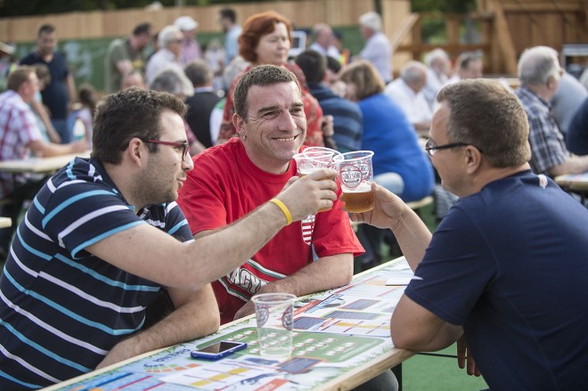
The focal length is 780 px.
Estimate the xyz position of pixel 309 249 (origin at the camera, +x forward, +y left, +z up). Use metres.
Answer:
(3.11, -0.06, -0.22)

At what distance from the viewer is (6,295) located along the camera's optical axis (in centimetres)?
230

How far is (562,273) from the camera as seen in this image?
82.3 inches

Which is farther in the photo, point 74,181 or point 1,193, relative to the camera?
point 1,193

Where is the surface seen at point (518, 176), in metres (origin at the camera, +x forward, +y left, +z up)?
(2.21, -0.64, 0.05)

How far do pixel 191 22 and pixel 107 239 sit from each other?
11.2 meters

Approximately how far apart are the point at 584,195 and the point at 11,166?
476 centimetres

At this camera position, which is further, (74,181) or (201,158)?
(201,158)

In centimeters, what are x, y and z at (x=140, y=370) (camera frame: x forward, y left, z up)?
(207, 41, -47)

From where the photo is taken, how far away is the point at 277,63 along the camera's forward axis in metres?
5.20

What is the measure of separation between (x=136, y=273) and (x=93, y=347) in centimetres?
30

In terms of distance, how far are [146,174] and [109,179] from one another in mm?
112

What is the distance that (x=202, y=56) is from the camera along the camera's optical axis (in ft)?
49.5

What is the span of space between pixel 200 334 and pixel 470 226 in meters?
0.88

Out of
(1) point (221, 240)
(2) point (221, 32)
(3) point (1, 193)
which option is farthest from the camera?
(2) point (221, 32)

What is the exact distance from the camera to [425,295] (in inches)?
83.8

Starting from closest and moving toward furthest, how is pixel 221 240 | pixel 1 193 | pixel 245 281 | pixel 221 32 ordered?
pixel 221 240
pixel 245 281
pixel 1 193
pixel 221 32

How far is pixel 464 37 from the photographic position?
18.1 metres

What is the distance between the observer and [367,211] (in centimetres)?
271

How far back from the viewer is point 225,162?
3.05m

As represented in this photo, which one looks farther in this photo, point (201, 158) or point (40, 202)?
point (201, 158)

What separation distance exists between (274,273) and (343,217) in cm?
37

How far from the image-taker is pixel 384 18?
16531 millimetres
